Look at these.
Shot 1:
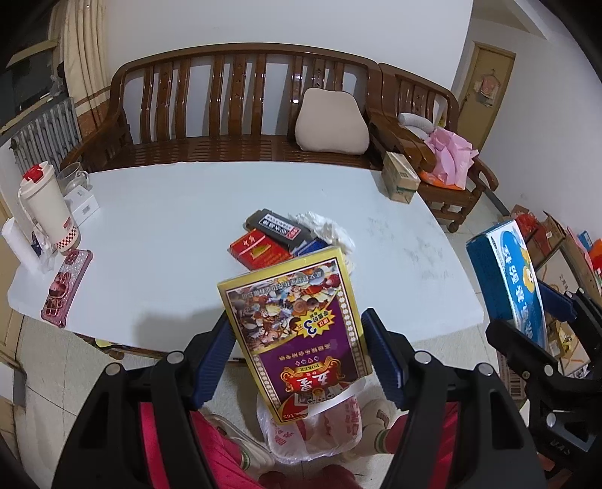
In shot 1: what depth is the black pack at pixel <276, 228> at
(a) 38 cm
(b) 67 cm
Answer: a
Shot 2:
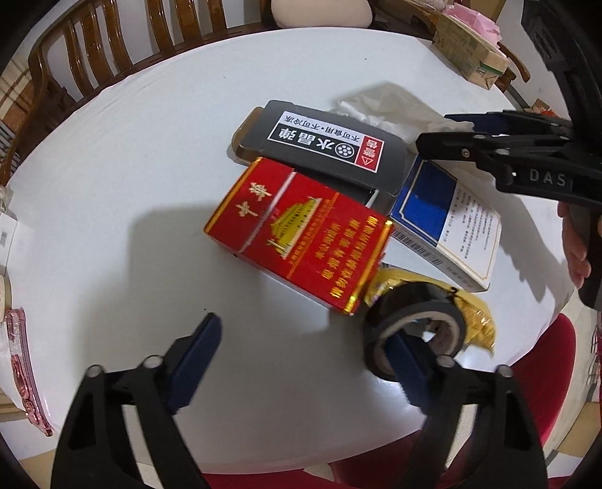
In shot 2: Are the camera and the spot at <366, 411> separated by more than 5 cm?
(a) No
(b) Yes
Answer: b
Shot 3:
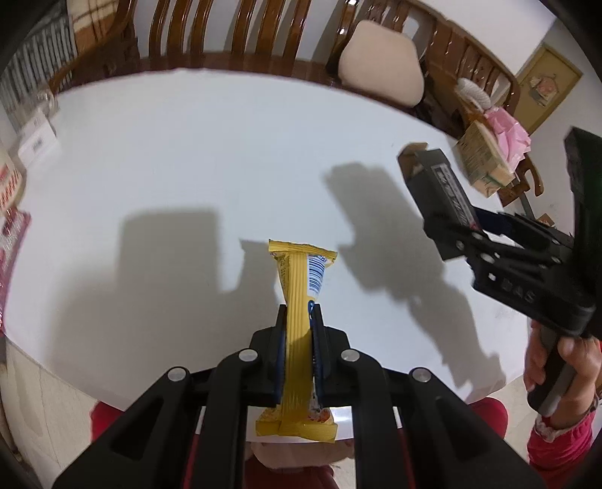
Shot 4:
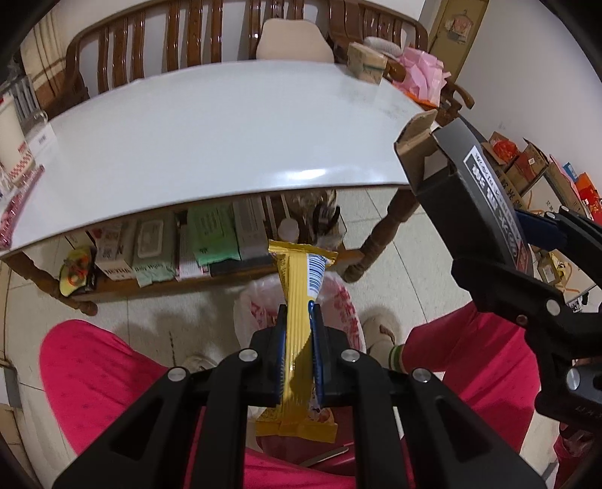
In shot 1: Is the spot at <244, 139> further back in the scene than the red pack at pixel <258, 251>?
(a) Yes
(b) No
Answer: a
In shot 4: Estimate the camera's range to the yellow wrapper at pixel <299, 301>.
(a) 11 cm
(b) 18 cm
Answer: a
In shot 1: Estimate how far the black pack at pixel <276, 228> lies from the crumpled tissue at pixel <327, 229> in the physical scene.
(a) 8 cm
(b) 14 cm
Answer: a
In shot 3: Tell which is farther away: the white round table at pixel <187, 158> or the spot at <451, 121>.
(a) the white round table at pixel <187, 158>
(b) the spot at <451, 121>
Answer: b
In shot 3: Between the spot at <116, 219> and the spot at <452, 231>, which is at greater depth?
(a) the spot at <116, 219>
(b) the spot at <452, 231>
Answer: a
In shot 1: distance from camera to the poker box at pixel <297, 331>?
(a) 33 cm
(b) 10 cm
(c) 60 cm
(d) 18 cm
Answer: b
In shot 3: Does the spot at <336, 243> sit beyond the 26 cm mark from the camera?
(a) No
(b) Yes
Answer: a
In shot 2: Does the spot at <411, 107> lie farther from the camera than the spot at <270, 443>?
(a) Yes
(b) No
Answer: a
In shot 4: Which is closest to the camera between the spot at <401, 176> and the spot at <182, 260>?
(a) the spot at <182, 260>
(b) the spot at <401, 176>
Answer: b
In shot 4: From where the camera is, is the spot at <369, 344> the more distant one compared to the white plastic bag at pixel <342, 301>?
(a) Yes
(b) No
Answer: a
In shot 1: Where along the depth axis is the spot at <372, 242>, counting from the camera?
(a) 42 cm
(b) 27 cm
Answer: a
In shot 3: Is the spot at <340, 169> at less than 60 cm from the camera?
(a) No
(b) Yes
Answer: b
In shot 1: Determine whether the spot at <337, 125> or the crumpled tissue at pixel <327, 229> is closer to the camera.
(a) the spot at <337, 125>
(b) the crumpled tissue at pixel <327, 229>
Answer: b
